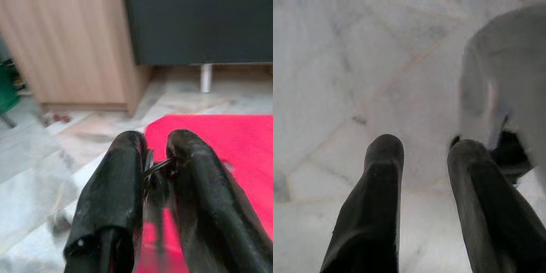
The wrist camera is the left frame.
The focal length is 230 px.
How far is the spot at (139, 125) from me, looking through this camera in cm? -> 114.0 cm
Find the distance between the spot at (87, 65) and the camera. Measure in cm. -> 107.6 cm
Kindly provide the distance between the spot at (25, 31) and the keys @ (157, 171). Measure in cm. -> 119.0 cm
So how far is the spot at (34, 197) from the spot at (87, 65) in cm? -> 61.8 cm
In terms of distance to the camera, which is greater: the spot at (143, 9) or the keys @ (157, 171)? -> The spot at (143, 9)
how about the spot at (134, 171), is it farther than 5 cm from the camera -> Yep
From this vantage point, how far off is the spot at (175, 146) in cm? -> 8.0 cm
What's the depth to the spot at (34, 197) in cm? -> 91.2 cm
